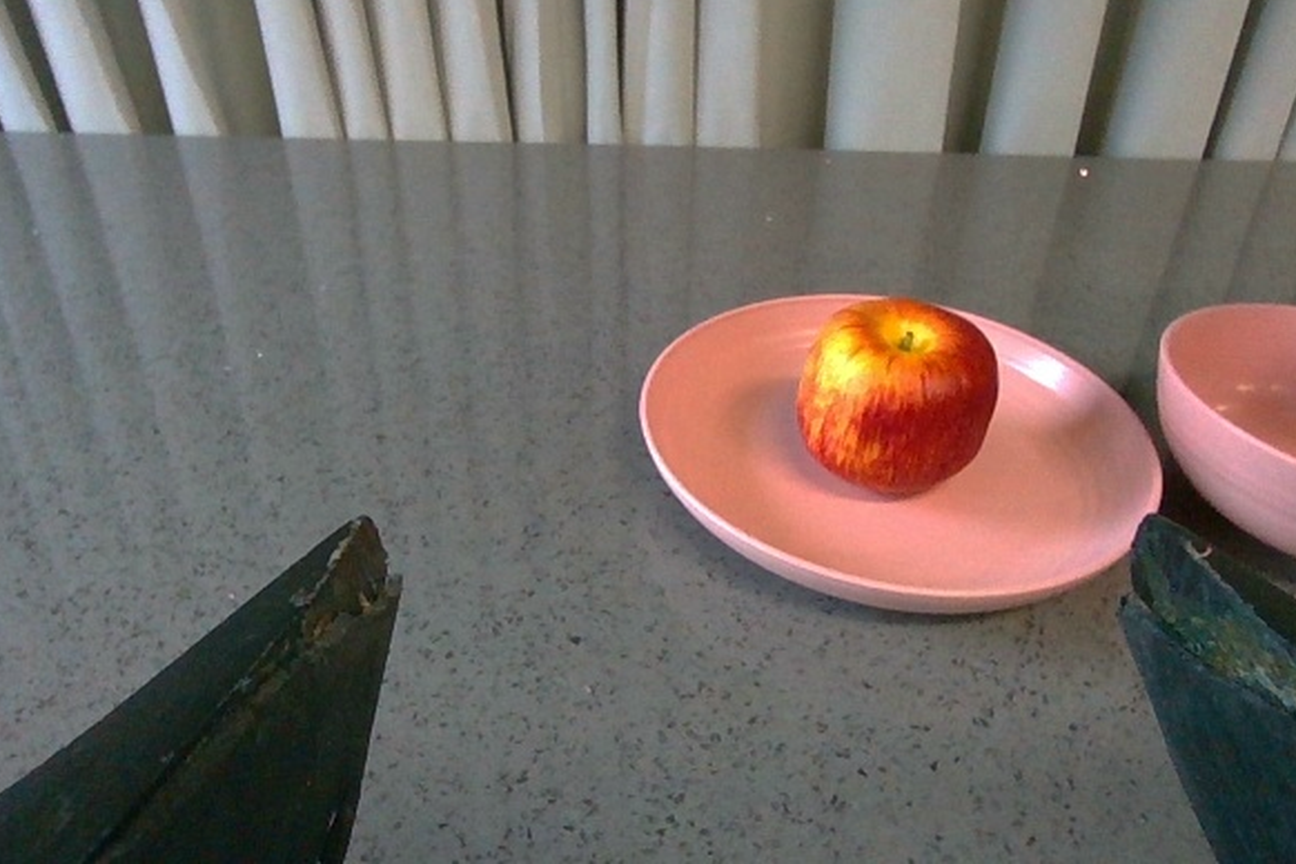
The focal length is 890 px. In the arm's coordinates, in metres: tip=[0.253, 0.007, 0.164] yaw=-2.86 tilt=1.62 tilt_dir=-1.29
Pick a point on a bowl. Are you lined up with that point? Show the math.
Bowl: pixel (1288, 466)
Going straight down, the gripper lands: below the image
Gap right in the image ≈ 0.190 m
Gap up in the image ≈ 0.147 m
Image right, in the arm's axes = (cos(yaw), sin(yaw)) = (cos(-2.86), sin(-2.86)) = (-0.961, -0.278)
Image up, in the arm's axes = (-sin(yaw), cos(yaw)) = (0.278, -0.961)
Move = gap right · image right + gap up · image up = 0.190 · (-0.961, -0.278) + 0.147 · (0.278, -0.961) = (-0.142, -0.194) m
Goal = tip + move = (0.253, 0.007) + (-0.142, -0.194) = (0.111, -0.187) m
Distance to move = √((-0.142)² + (-0.194)²) = 0.240 m
Lined up (within 0.02 m)? 0.240 ≥ 0.02, so no
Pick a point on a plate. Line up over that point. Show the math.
Plate: pixel (842, 533)
Going straight down, the gripper lands: below the image
Gap right in the image ≈ 0.060 m
Gap up in the image ≈ 0.171 m
Image right, in the arm's axes = (cos(yaw), sin(yaw)) = (cos(-2.86), sin(-2.86)) = (-0.961, -0.278)
Image up, in the arm's axes = (-sin(yaw), cos(yaw)) = (0.278, -0.961)
Move = gap right · image right + gap up · image up = 0.060 · (-0.961, -0.278) + 0.171 · (0.278, -0.961) = (-0.010, -0.181) m
Goal = tip + move = (0.253, 0.007) + (-0.010, -0.181) = (0.243, -0.174) m
Distance to move = √((-0.010)² + (-0.181)²) = 0.181 m
Lined up before moving (within 0.02 m)? 0.181 ≥ 0.02, so no
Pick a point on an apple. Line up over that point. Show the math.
Apple: pixel (898, 393)
Going straight down, the gripper lands: below the image
Gap right in the image ≈ 0.074 m
Gap up in the image ≈ 0.180 m
Image right, in the arm's axes = (cos(yaw), sin(yaw)) = (cos(-2.86), sin(-2.86)) = (-0.961, -0.278)
Image up, in the arm's axes = (-sin(yaw), cos(yaw)) = (0.278, -0.961)
Move = gap right · image right + gap up · image up = 0.074 · (-0.961, -0.278) + 0.180 · (0.278, -0.961) = (-0.021, -0.194) m
Goal = tip + move = (0.253, 0.007) + (-0.021, -0.194) = (0.232, -0.187) m
Distance to move = √((-0.021)² + (-0.194)²) = 0.195 m
Lined up before moving (within 0.02 m)? 0.195 ≥ 0.02, so no
